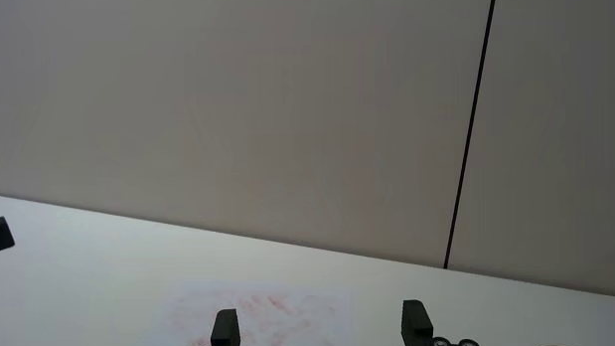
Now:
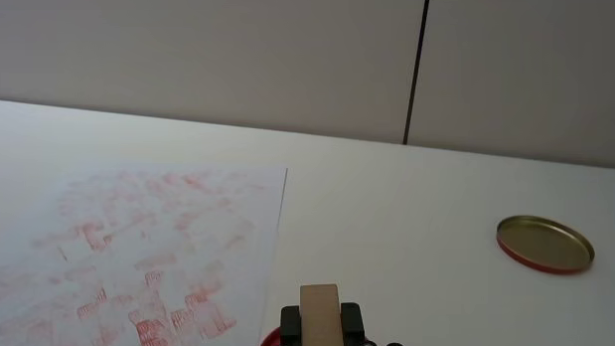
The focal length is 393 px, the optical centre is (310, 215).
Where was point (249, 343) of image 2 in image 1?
out of view
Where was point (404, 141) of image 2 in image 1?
[445, 265]
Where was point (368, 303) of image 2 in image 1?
out of view
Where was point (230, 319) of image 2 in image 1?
out of view
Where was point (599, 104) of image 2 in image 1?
[610, 247]
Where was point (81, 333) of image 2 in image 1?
out of view
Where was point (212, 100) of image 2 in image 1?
[283, 224]
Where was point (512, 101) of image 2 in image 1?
[536, 240]
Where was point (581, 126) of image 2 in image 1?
[597, 263]
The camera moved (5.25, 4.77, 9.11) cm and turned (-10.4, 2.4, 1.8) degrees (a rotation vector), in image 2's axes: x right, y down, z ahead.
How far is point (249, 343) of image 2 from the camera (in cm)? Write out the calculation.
Match in image 1: out of view, so can't triangulate
Estimated depth ≈ 21.8 cm
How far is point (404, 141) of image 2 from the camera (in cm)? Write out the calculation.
Match in image 1: (445, 265)
Lens distortion: small
With the camera's turn undone = (445, 265) rotated by (10.4, -2.4, -1.8) degrees = (426, 189)
Disparity in y = 189 - 141 = 48 px
Pixels from centre = 189 - 215 = -26 px
Depth = (focal length × move down - pixels from centre × move ahead) / disparity = (393 × 4.77 - (-26) × 9.11) / 48 = (1874.61 - (-236.86)) / 48 = 2111.47 / 48 = 44.0 cm
